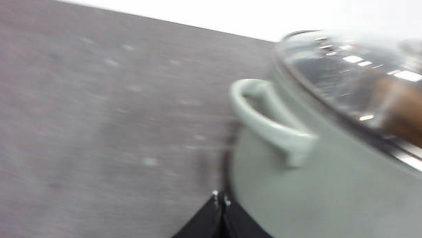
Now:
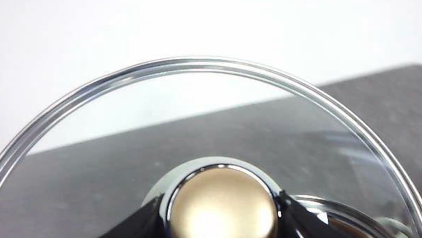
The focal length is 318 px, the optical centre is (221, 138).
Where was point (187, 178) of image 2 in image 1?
moved
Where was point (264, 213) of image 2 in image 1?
moved
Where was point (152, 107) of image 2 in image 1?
[206, 1]
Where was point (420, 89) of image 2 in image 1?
out of view
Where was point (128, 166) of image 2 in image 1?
[166, 39]
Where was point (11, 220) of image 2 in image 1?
[24, 28]
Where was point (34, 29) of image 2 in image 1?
out of view
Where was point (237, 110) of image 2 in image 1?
hidden
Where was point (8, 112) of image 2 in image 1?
out of view
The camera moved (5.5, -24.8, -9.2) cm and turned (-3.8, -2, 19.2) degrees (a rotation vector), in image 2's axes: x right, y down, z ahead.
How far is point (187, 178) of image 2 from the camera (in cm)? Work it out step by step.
Match in image 1: it moved, so can't triangulate
Depth ≈ 11.0 cm
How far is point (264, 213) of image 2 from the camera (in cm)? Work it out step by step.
Match in image 1: it moved, so can't triangulate
Depth ≈ 10.4 cm
